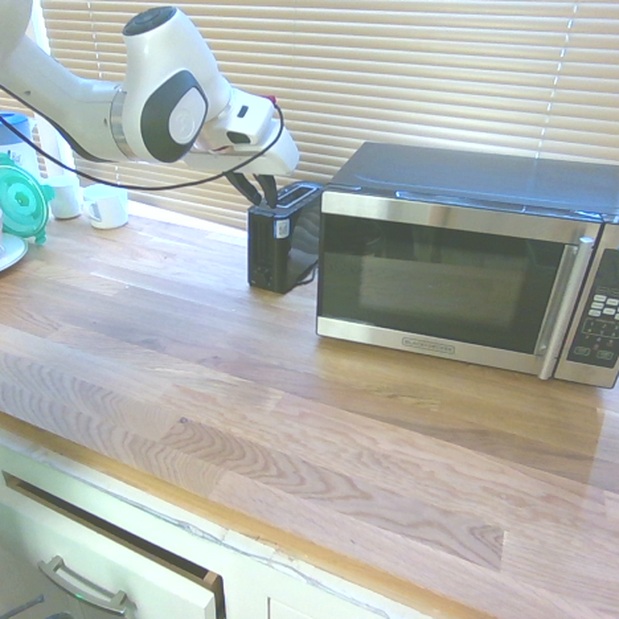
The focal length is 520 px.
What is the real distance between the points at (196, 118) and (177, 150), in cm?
4.5
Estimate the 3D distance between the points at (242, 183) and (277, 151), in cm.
14.6
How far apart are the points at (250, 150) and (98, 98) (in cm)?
20.9
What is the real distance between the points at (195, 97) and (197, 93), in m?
0.007
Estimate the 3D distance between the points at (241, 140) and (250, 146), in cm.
1.7
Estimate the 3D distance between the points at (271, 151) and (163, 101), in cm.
16.9
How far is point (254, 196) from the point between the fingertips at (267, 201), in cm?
2.4
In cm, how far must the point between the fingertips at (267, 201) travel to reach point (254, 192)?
2.7
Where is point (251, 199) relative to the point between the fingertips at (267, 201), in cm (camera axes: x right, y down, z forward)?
-2.6, -0.2, -1.2
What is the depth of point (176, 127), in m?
0.596
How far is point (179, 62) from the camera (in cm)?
59.8
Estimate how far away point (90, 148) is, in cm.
64.5
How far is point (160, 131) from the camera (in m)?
0.583
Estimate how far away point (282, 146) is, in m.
0.707
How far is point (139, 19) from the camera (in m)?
0.590
